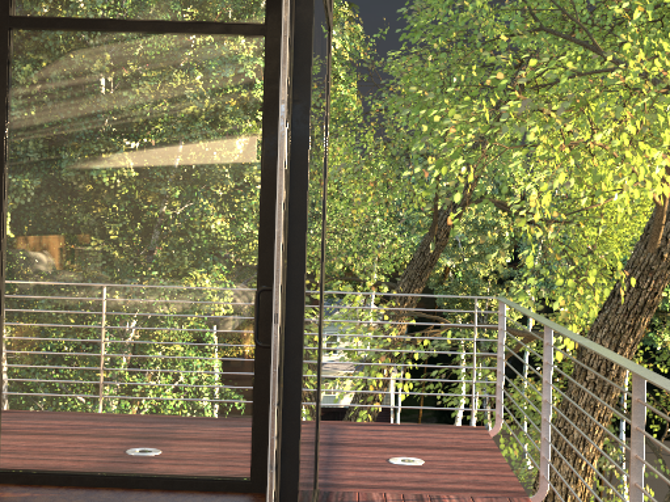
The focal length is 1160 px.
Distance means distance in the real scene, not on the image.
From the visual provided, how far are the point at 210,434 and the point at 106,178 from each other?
3.93 ft

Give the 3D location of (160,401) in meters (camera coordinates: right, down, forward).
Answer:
(-0.76, 0.65, 5.05)

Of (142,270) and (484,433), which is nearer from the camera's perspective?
(142,270)

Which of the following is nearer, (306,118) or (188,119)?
(306,118)

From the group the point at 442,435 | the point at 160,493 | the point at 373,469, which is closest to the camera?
the point at 160,493

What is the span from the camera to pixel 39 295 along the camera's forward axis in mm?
5051

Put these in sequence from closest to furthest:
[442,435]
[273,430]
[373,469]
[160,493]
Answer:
1. [273,430]
2. [160,493]
3. [373,469]
4. [442,435]

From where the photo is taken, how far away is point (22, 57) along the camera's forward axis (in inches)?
198

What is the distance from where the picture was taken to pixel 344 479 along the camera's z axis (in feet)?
17.5

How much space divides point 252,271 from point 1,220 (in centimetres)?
111

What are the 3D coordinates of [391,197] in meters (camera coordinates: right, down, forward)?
(0.64, -0.61, 13.06)

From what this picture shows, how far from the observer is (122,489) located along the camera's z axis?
5034 millimetres

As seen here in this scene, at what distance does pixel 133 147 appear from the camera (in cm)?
503

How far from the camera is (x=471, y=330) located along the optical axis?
41339 mm

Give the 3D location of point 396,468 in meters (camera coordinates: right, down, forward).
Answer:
(0.29, 1.04, 5.60)

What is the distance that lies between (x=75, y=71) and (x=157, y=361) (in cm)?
131

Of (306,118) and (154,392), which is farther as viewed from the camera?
(154,392)

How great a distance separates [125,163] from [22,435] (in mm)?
1265

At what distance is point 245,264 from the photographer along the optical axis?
16.5 ft

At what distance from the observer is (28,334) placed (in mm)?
5056

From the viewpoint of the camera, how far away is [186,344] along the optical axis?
5.04m

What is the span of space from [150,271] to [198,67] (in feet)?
2.99

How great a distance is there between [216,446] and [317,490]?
0.48 metres
